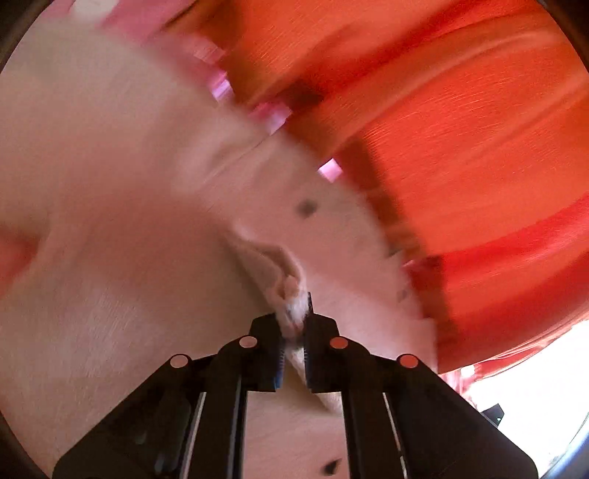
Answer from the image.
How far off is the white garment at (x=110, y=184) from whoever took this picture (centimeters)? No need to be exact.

11

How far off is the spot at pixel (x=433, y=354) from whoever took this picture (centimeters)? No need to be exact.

37

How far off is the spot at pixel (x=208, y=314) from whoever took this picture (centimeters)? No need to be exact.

13

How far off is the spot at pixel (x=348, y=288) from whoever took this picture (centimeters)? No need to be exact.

26

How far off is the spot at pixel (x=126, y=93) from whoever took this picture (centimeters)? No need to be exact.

13

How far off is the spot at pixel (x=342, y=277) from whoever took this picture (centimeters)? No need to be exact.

25

